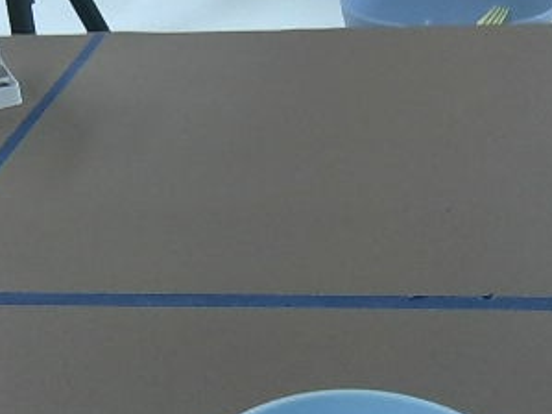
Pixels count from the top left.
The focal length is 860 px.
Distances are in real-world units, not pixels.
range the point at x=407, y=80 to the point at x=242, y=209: 21cm
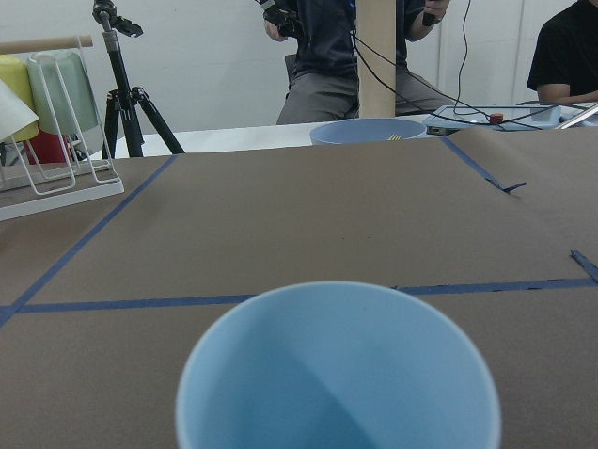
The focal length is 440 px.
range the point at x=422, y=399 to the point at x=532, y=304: 15cm
